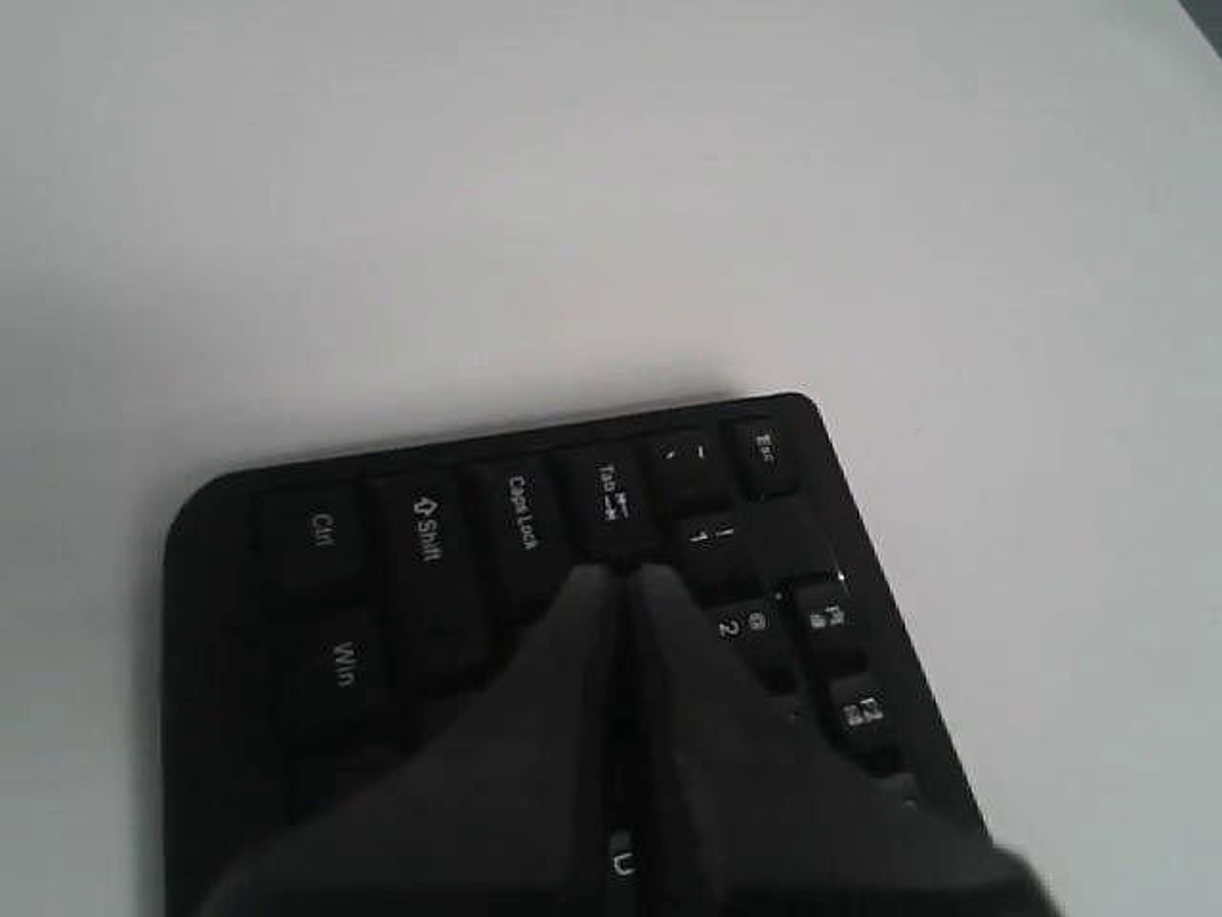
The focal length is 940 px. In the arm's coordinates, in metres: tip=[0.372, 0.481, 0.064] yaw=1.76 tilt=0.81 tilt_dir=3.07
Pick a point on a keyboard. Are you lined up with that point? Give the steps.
Keyboard: at (350, 597)
Where the gripper would land if lowered straight down: (508, 740)
Error right in the picture ≈ -0.034 m
Error up in the picture ≈ 0.022 m
Picture right, in the arm's axes = (cos(yaw), sin(yaw)) = (cos(1.76), sin(1.76)) = (-0.188, 0.982)
Picture up, in the arm's axes = (-sin(yaw), cos(yaw)) = (-0.982, -0.188)
Move = error right · picture right + error up · picture up = -0.034 · (-0.188, 0.982) + 0.022 · (-0.982, -0.188) = (-0.015, -0.038) m
Target = tip + move = (0.372, 0.481) + (-0.015, -0.038) = (0.357, 0.443) m
Distance to move = √((-0.015)² + (-0.038)²) = 0.041 m
Lined up (within 0.02 m)? 0.041 ≥ 0.02, so no
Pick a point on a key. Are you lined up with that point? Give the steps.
Key: at (440, 631)
Where the gripper would land if lowered straight down: (508, 740)
Error right in the picture ≈ -0.017 m
Error up in the picture ≈ 0.017 m
Picture right, in the arm's axes = (cos(yaw), sin(yaw)) = (cos(1.76), sin(1.76)) = (-0.188, 0.982)
Picture up, in the arm's axes = (-sin(yaw), cos(yaw)) = (-0.982, -0.188)
Move = error right · picture right + error up · picture up = -0.017 · (-0.188, 0.982) + 0.017 · (-0.982, -0.188) = (-0.013, -0.020) m
Target = tip + move = (0.372, 0.481) + (-0.013, -0.020) = (0.359, 0.461) m
Distance to move = √((-0.013)² + (-0.020)²) = 0.024 m
Lined up (within 0.02 m)? 0.024 ≥ 0.02, so no
